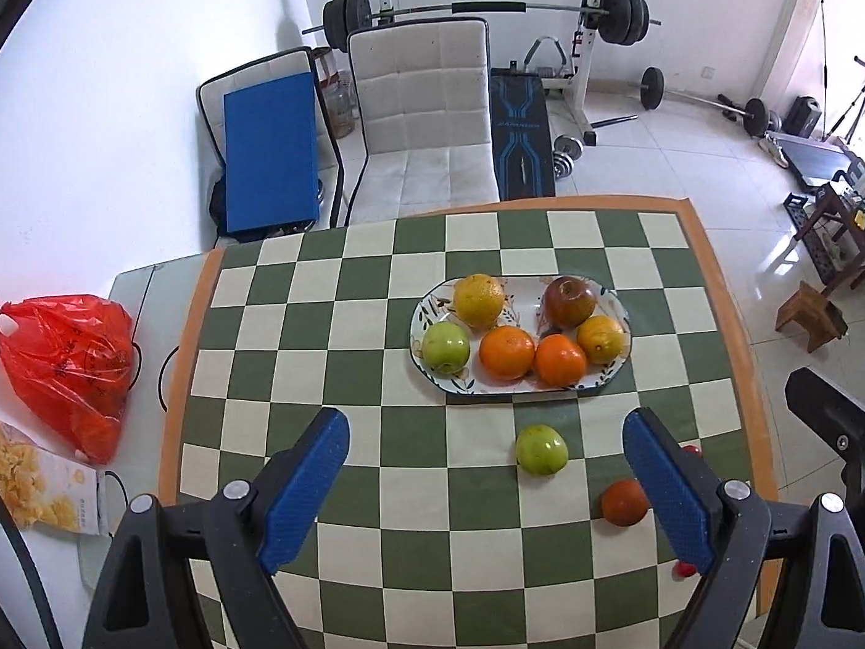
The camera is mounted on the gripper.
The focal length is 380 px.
### After turning this image 90 degrees to the left, is the dark orange fruit at 623,501 in the top or bottom half?
top

### To move the blue-padded chair at 269,150 off the picture by the shortest route, should it be slid left or right?
left

### To slide the blue-padded chair at 269,150 toward the centre of the photo, which side of it should I push, right or left?
left

### Measuring distance in pixels from the image's bottom edge, which of the green apple at 541,448 or the red apple at 569,301 is farther?
the red apple

